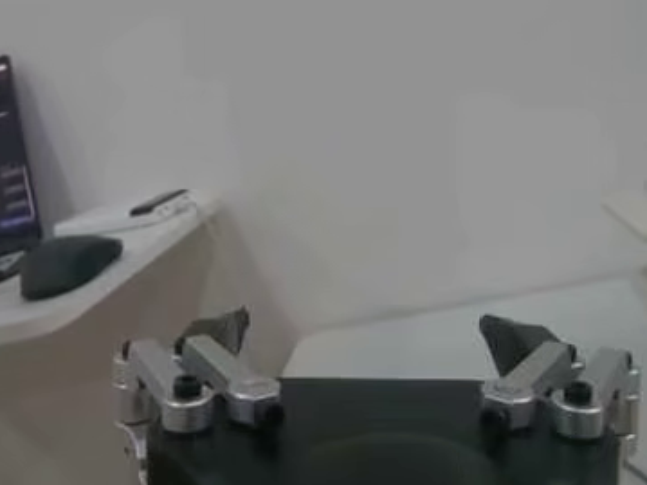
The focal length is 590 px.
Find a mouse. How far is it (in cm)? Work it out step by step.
Pixel: (65, 260)
Endpoints: (20, 279), (121, 242)
Apparent span = √((121 - 20)² + (279 - 242)²) = 108 px
Physical span ≈ 9.1 cm
Depth = focal length × physical span / apparent span = 590 × 9.1 / 108 = 49.7 cm
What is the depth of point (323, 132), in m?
0.729
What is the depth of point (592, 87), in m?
0.660
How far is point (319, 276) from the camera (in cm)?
76.7
